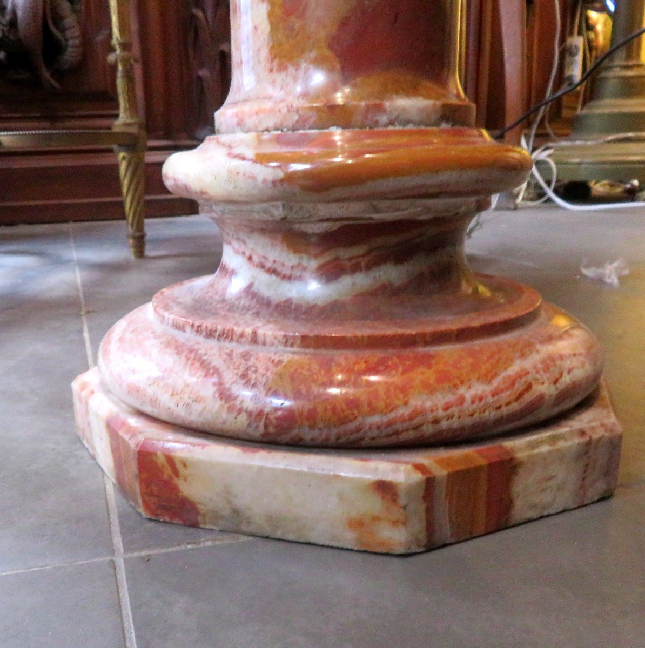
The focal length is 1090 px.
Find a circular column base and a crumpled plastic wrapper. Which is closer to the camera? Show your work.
Circular column base: at (352, 370), depth ≈ 72.0 cm
Crumpled plastic wrapper: at (606, 271), depth ≈ 117.3 cm
Depths: 72.0 < 117.3
Closer: circular column base
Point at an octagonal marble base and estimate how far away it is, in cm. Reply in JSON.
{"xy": [353, 477], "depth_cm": 69.7}
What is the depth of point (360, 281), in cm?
76.9
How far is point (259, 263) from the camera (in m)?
0.786
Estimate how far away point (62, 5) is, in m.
1.648
